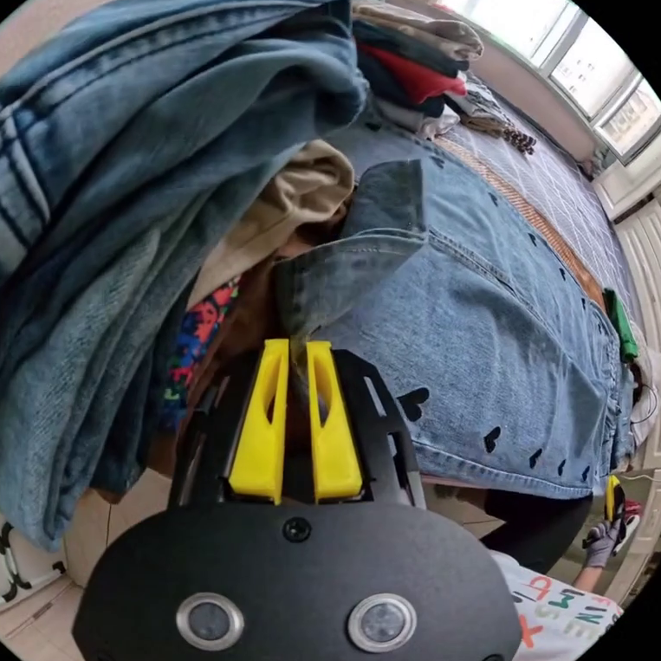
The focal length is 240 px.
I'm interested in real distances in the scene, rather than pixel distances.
need distance the spot at pixel (380, 354) to the spot at pixel (161, 346)
Reply in plain English.

My estimate is 35.1 centimetres.

Roughly how far is the spot at pixel (197, 186) from the spot at pixel (119, 425) in the actual scene? Reply in plain English.

They're about 21.2 centimetres apart.

how far between the spot at pixel (485, 337) and the spot at pixel (392, 346)
Reply in plain English.

approx 26.7 centimetres

